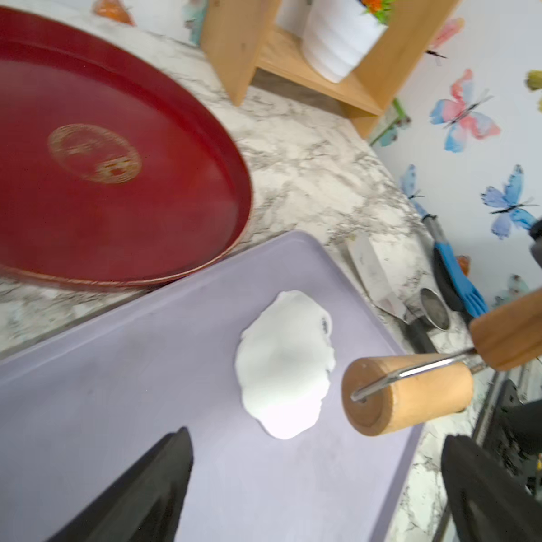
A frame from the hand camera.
Q: Could you estimate how far the purple tray at (6, 450) is from the camera, in cm?
A: It's 16.4 cm away.
Q: Does the purple tray at (6, 450) lie on the left-hand or right-hand side of the gripper?
A: I'm going with left.
Q: how much left or right till im lined up with the dough at (286, 360)
Report lengths in cm.
A: Estimate: 2.9 cm left.
